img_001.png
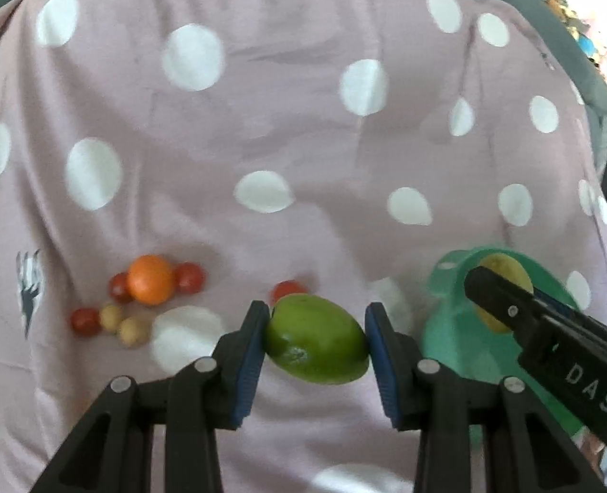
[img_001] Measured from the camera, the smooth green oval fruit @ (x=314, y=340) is 98 mm away.
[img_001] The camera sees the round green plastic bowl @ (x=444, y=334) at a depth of 182 mm.
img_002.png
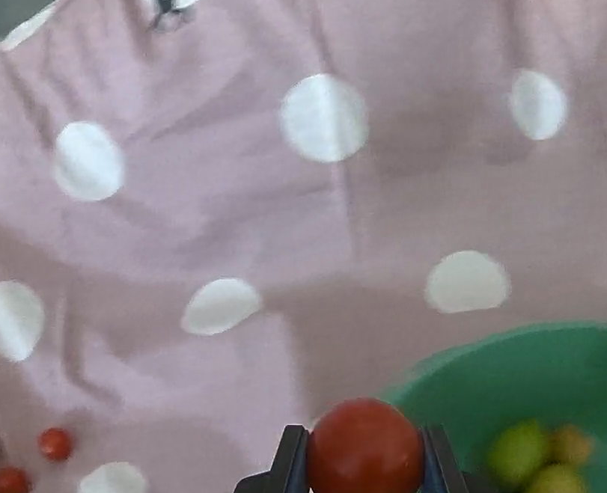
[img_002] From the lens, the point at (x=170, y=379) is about 329 mm away.
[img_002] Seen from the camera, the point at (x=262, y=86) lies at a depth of 342 mm.
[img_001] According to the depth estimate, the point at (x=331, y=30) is 251 mm from the camera.
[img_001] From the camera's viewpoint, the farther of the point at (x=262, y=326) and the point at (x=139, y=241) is the point at (x=139, y=241).
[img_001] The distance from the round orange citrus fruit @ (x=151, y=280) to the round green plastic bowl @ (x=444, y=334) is 232 mm.
